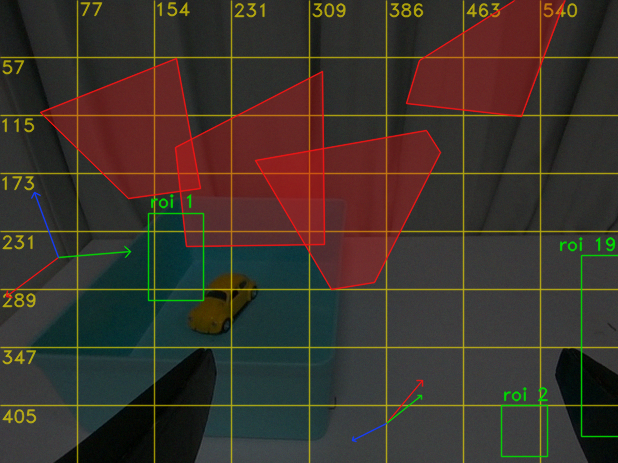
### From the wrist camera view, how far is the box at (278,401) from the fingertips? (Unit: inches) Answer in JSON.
{"value_in": 10.0}

